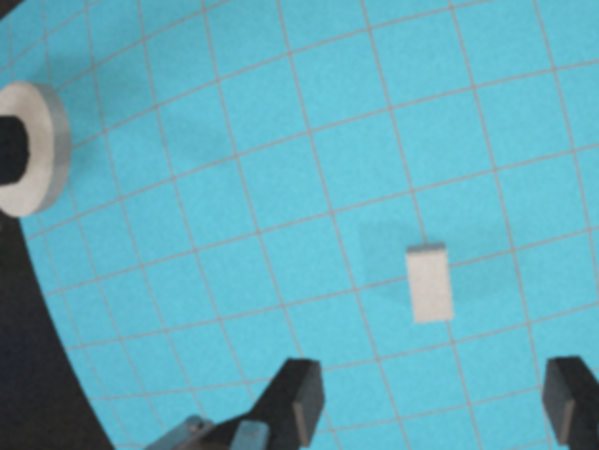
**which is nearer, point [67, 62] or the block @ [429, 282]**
the block @ [429, 282]

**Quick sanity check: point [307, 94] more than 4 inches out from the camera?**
yes

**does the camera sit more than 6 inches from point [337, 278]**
yes

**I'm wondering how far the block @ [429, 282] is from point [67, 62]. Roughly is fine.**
10 inches

